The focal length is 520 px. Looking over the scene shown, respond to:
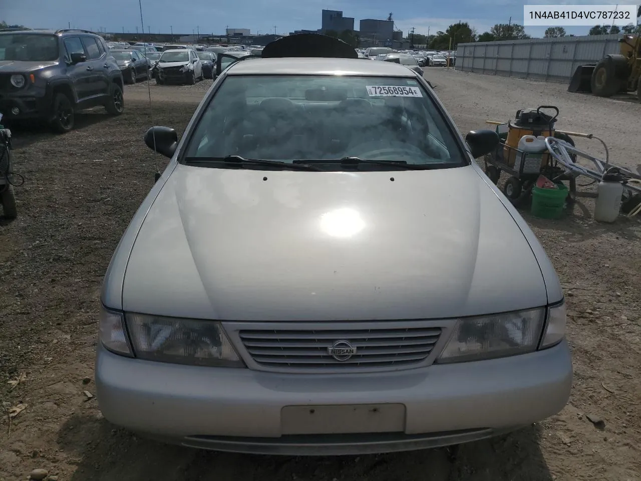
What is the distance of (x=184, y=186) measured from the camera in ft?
8.38

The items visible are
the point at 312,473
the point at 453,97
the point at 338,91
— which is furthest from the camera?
the point at 453,97

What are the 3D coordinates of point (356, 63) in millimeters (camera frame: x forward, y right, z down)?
(3613, 248, -1227)

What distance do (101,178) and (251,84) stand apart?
4245 mm

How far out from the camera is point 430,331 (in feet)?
5.94

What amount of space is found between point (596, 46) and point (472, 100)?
10.6m

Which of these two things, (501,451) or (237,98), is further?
(237,98)

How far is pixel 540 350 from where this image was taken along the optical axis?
6.33 ft

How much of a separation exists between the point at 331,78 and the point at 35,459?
254cm

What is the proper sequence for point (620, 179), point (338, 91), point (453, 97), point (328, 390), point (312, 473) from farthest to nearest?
1. point (453, 97)
2. point (620, 179)
3. point (338, 91)
4. point (312, 473)
5. point (328, 390)

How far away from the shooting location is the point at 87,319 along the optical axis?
10.9ft

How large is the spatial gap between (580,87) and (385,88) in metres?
18.4

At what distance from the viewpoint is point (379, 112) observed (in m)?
3.09

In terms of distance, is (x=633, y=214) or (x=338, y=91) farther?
(x=633, y=214)

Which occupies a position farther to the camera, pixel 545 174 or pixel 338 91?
pixel 545 174

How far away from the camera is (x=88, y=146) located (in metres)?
8.74

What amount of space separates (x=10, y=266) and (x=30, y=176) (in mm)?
3156

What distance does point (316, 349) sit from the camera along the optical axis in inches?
70.0

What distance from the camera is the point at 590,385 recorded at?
2.79 metres

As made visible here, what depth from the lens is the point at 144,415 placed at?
1782 millimetres

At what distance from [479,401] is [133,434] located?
1494 mm

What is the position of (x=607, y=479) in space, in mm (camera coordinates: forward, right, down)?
(2160, 1190, 991)

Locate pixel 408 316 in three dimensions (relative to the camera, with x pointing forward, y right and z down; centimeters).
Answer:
(179, 30, 26)
